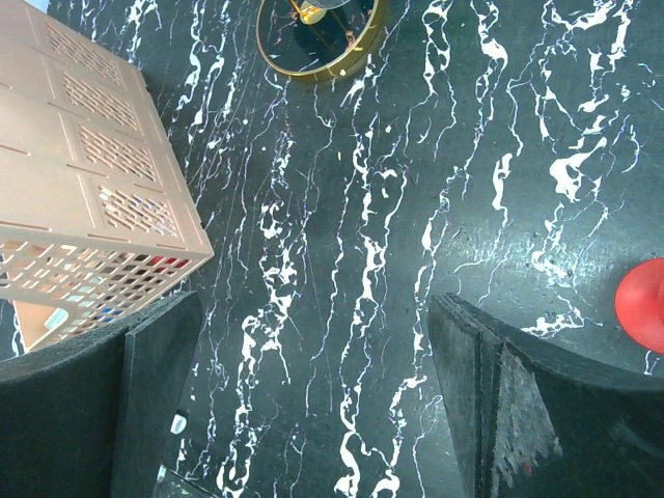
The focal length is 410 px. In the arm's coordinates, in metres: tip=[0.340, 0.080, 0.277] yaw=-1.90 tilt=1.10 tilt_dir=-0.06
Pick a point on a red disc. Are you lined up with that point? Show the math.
Red disc: at (639, 295)
Going straight down, the gripper lands at: (444, 309)
Gap right in the image ≈ 0.150 m
Gap up in the image ≈ 0.009 m
Image right, in the arm's axes = (cos(yaw), sin(yaw)) = (cos(-1.90), sin(-1.90)) = (-0.323, -0.946)
Image up, in the arm's axes = (-sin(yaw), cos(yaw)) = (0.946, -0.323)
Move = gap right * image right + gap up * image up = 0.150 * (-0.323, -0.946) + 0.009 * (0.946, -0.323) = (-0.040, -0.145) m
Goal = tip + move = (0.340, 0.080) + (-0.040, -0.145) = (0.300, -0.065) m
Length of the move = sqrt((-0.040)^2 + (-0.145)^2) = 0.150 m
Lined up (within 0.02 m)? 0.150 >= 0.02, so no
